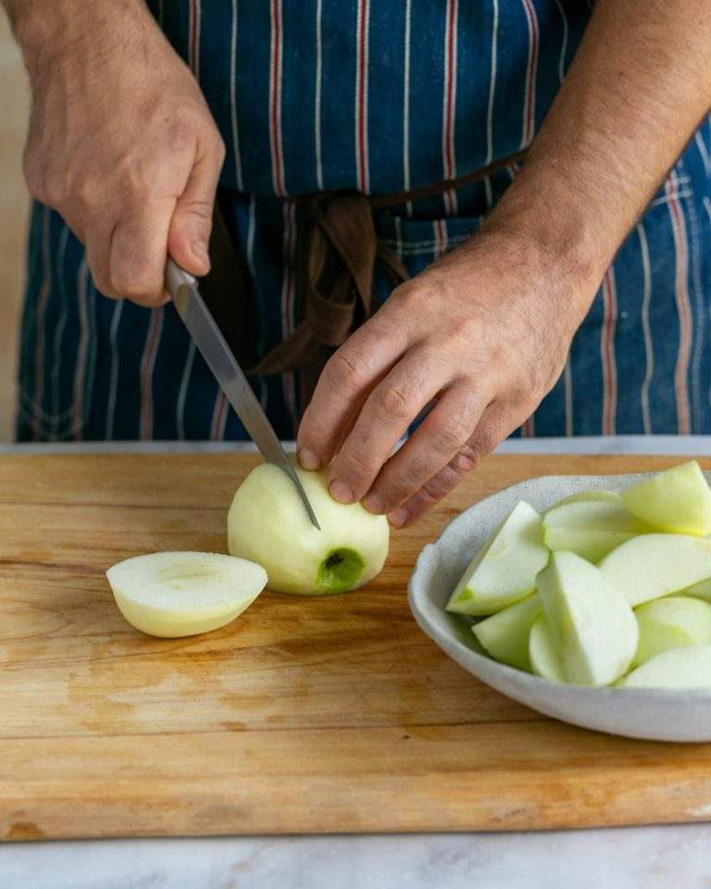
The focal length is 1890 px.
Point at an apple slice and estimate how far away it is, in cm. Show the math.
Pixel: (184, 591)
Edge pixels: (114, 594), (266, 583)
Size in pixels = √((266 − 114)² + (594 − 583)²) = 152 px
Physical size ≈ 6.4 cm
Distance from the camera = focal length × physical size ÷ size in pixels = 1890 × 6.4 ÷ 152 = 79.6 cm
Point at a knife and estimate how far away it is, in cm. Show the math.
Pixel: (229, 372)
Edge pixels: (168, 259), (319, 530)
Size in pixels = √((319 − 168)² + (530 − 259)²) = 310 px
Physical size ≈ 14.3 cm
Distance from the camera = focal length × physical size ÷ size in pixels = 1890 × 14.3 ÷ 310 = 87.2 cm
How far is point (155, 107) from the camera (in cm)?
91.2
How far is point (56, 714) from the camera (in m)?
0.75
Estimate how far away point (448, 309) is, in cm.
81.4
